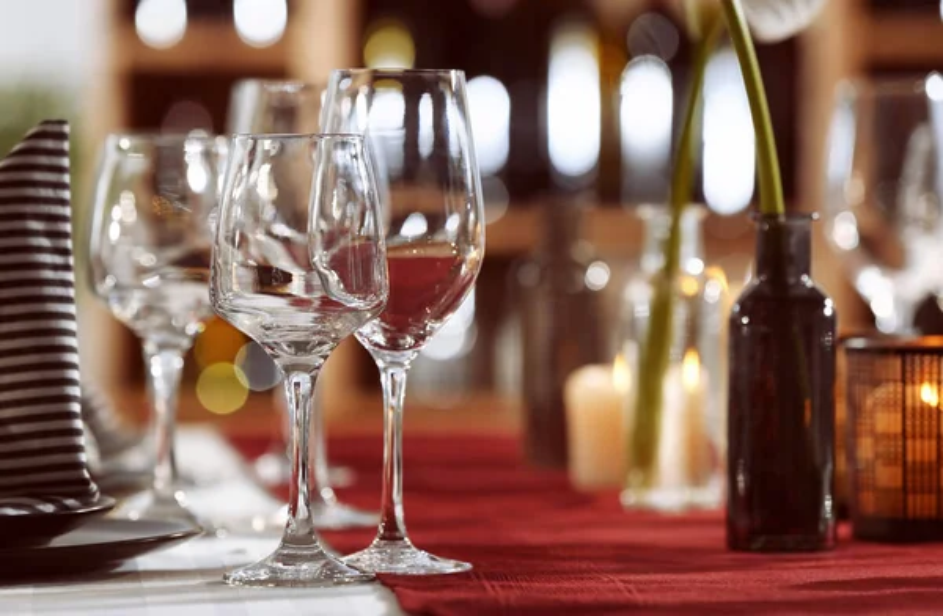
Give me the longest visible dimension of the wine glass stem near (300, 458).
Answer: 0.2 feet
How long is the dark glass bottle near (783, 398), measured along its longest visible side?
Answer: 0.5 feet
Does the dark glass bottle near (783, 398) fit in 0.069 feet of space side to side?
Answer: no
Between the dark glass bottle near (783, 398) and the green flower stem near (667, 283), which is at greater depth?
Answer: the green flower stem
Does the lit candle near (684, 426) measure wider than 0.15 feet across?
Answer: no
